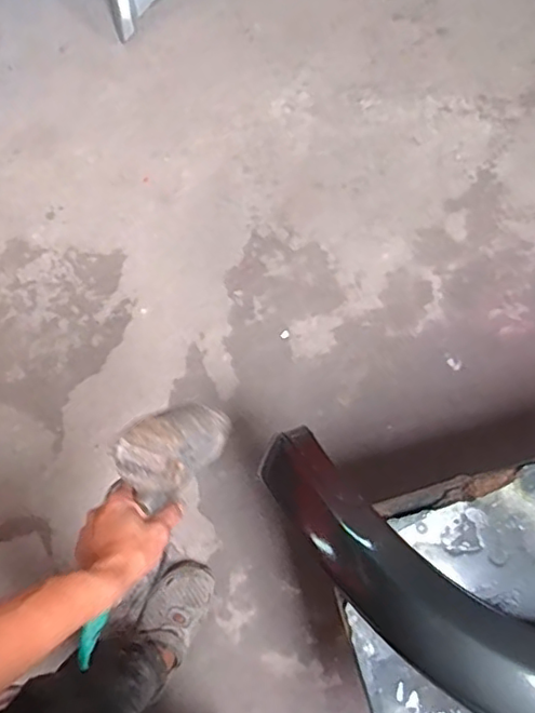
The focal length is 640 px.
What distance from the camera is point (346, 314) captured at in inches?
53.53

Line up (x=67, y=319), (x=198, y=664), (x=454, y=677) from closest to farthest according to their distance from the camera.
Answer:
(x=454, y=677) → (x=198, y=664) → (x=67, y=319)

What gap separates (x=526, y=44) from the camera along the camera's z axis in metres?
1.507

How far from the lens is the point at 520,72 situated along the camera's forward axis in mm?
1494

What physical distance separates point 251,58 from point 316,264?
509mm

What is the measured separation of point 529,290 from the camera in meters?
1.392

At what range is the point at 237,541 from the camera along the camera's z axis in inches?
49.00

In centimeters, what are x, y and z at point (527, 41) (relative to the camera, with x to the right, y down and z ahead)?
(59.7, -72.1, 151.1)

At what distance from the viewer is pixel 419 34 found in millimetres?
1506

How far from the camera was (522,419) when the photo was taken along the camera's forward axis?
4.233 feet

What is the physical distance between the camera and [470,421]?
129.7 cm

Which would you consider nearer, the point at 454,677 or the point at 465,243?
the point at 454,677

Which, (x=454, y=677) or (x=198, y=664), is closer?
(x=454, y=677)

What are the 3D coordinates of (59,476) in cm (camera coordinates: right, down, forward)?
(-41.2, 24.0, 124.6)

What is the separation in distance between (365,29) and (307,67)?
0.167 m

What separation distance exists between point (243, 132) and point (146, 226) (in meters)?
0.306

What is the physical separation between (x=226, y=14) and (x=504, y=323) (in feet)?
3.087

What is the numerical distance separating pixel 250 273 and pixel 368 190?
32.2 cm

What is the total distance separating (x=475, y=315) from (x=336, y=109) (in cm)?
55.6

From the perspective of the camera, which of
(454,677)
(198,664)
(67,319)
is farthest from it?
(67,319)

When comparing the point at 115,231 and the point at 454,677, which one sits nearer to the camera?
the point at 454,677

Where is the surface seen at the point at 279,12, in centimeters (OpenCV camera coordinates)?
(2.6, -79.1, 151.0)

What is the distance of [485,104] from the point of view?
1.482m
